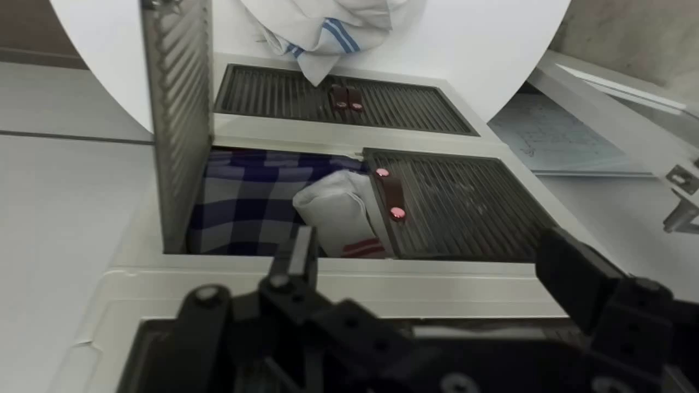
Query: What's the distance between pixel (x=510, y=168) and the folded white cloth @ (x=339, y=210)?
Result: 23.0 cm
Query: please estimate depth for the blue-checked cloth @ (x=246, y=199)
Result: 51.0 cm
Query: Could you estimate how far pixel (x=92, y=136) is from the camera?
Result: 93.9 cm
